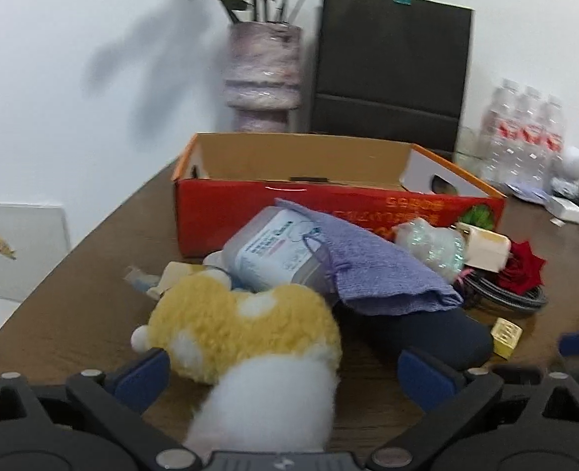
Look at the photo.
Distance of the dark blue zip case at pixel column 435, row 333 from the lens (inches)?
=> Approximately 8.0 in.
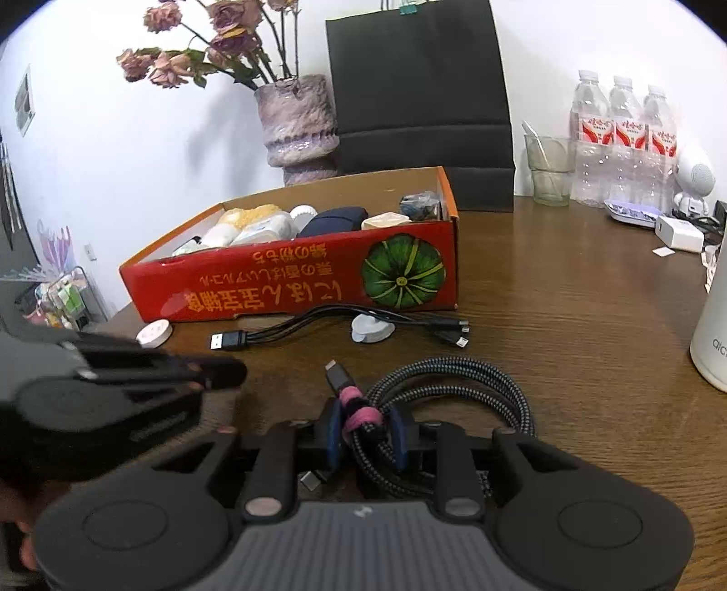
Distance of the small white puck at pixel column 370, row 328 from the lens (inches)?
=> Approximately 9.1 in.
